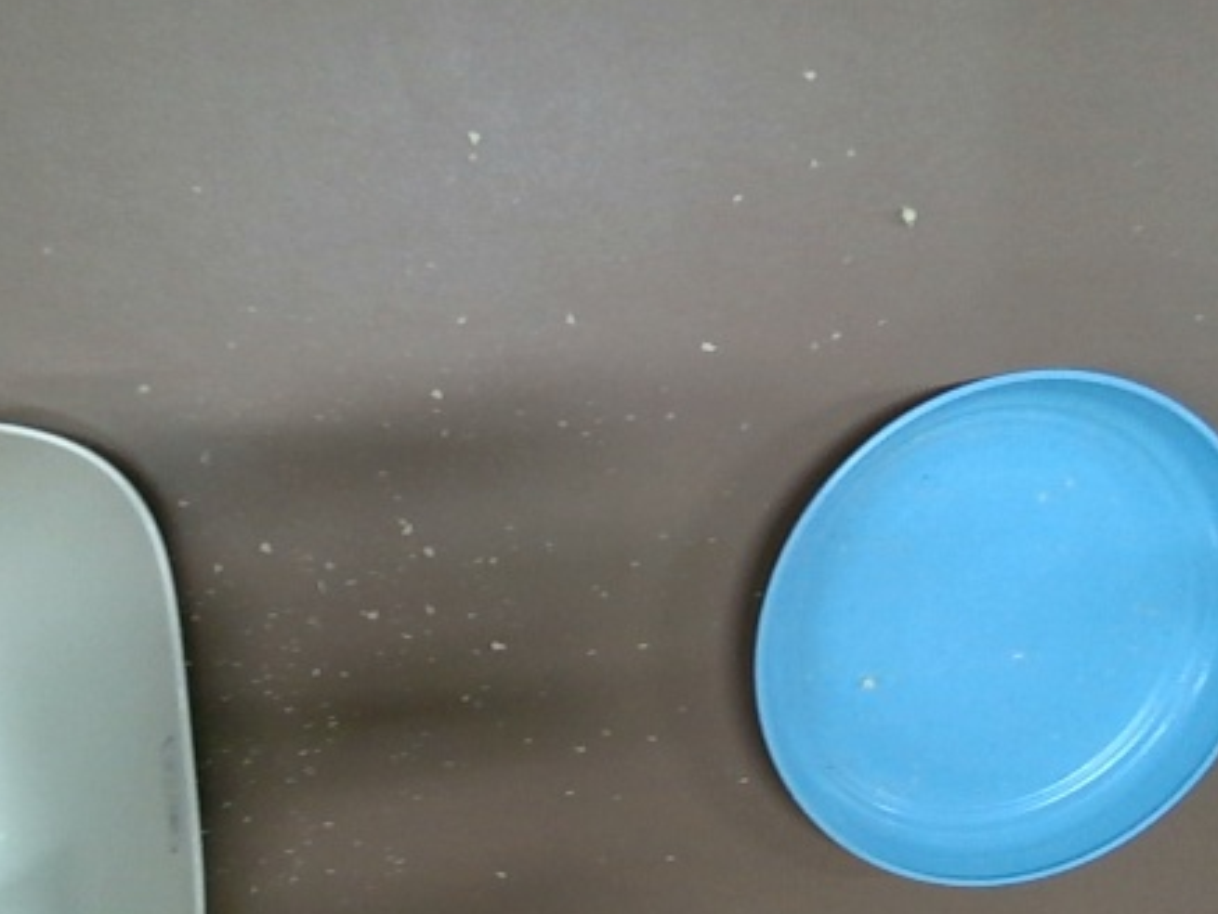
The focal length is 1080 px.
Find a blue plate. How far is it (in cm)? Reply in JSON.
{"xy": [1018, 608], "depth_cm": 40.5}
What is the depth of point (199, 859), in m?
0.383
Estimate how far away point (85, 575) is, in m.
0.288
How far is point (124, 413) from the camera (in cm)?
35.0
